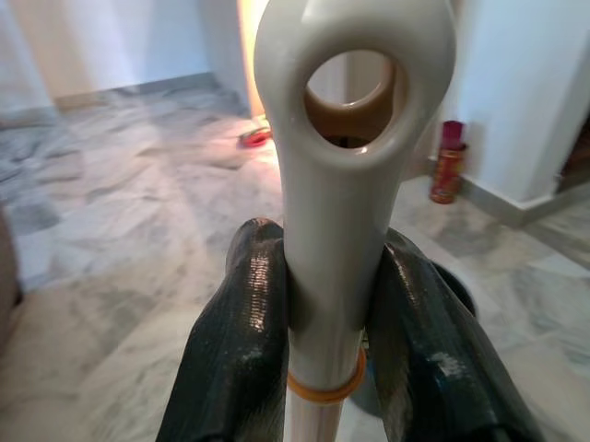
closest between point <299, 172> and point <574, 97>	point <299, 172>
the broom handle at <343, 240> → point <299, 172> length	1.5 cm
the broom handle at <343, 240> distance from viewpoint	6.8 cm
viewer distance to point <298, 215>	6.8 cm
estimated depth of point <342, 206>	6.4 cm
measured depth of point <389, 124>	6.2 cm
